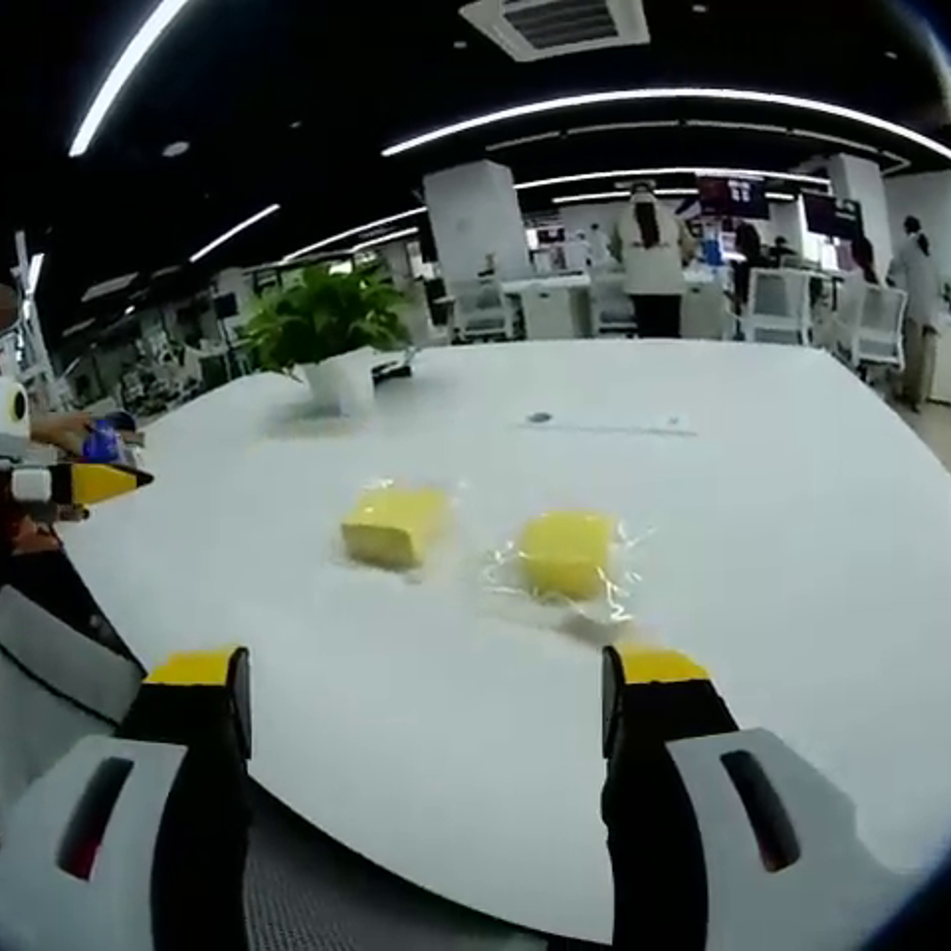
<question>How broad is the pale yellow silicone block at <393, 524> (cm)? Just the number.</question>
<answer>10.0</answer>
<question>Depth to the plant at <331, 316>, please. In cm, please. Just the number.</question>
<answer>77.5</answer>
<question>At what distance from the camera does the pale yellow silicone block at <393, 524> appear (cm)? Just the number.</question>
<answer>39.9</answer>
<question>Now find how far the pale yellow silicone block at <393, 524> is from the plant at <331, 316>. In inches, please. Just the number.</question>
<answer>21.2</answer>
